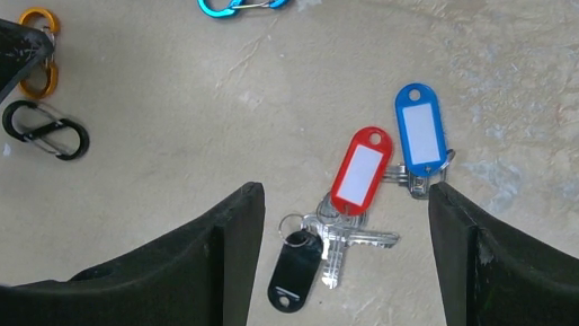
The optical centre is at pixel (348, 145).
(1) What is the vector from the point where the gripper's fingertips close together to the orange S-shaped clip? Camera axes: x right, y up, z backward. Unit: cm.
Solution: [-17.0, 6.1, -10.0]
